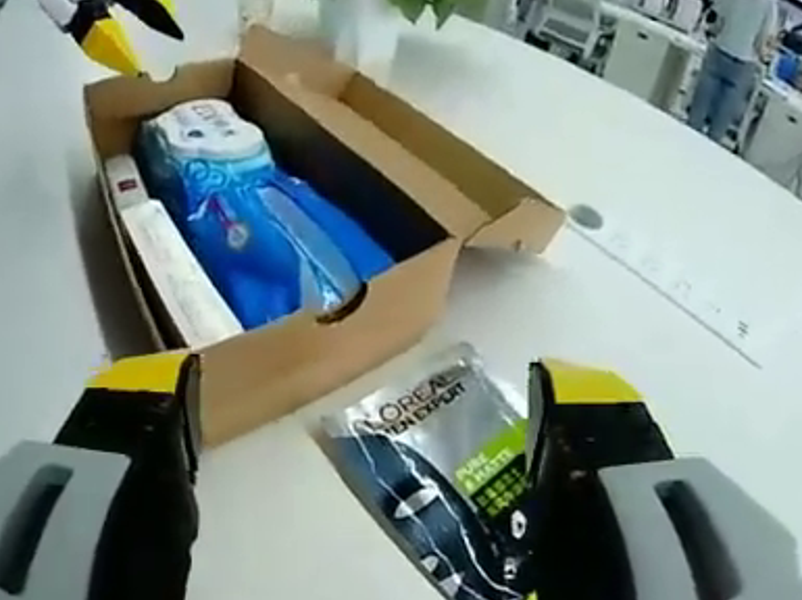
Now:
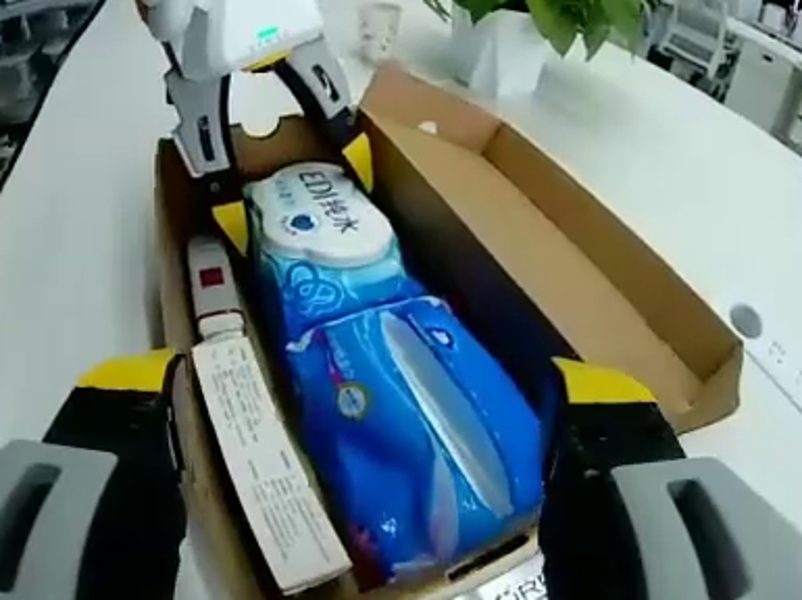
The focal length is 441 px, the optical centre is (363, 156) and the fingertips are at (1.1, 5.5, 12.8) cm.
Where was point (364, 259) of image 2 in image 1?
[243, 154]
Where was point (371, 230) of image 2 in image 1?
[248, 135]
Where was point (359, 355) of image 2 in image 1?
[241, 207]
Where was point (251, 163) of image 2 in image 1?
[154, 101]
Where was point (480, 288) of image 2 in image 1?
[333, 174]
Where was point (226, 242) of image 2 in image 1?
[136, 161]
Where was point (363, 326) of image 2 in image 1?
[244, 191]
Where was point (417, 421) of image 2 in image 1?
[287, 241]
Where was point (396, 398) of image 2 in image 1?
[271, 229]
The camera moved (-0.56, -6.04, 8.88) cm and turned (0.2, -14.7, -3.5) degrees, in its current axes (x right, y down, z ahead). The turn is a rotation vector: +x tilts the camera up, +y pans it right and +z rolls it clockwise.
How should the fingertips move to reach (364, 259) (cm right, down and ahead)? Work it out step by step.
In image 1: (243, 154)
Lens distortion: small
Without the rotation = (243, 154) rotated by (-0.2, 14.7, 3.5) degrees = (359, 152)
Parallax in y = 152 − 259 = -107 px
Pixels from centre = 152 − 156 = -4 px
Depth = (focal length × move down − pixels from centre × move ahead) ÷ parallax = (441 × (-6.04) − (-4) × 8.88) ÷ (-107) = (-2663.64 − (-35.52)) ÷ (-107) = -2628.12 ÷ (-107) = 24.6 cm
Right of the camera ≈ 0.1 cm
Down from the camera ≈ 5.9 cm
From the fingertips = (right, down, depth) − fingertips = (0.1, 5.9, 24.6) − (1.1, 5.5, 12.8) = (-1.0, 0.4, 11.8) cm
Between the fingers? no
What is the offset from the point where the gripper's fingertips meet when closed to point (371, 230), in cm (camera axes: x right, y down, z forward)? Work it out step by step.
In image 1: (248, 135)
Lens distortion: small
Without the rotation = (248, 135) rotated by (-0.2, 14.7, 3.5) degrees = (365, 134)
Parallax in y = 134 − 230 = -96 px
Pixels from centre = 134 − 156 = -22 px
Depth = (focal length × move down − pixels from centre × move ahead) ÷ parallax = (441 × (-6.04) − (-22) × 8.88) ÷ (-96) = (-2663.64 − (-195.36)) ÷ (-96) = -2468.28 ÷ (-96) = 25.7 cm
Right of the camera = (x − centre x) × depth ÷ focal length = (371 − 363) × 25.7 ÷ 441 = 0.5 cm
Down from the camera = (y − centre y) × depth ÷ focal length = (230 − 156) × 25.7 ÷ 441 = 4.3 cm
From the fingertips = (right, down, depth) − fingertips = (0.5, 4.3, 25.7) − (1.1, 5.5, 12.8) = (-0.6, -1.2, 12.9) cm
Between the fingers? no
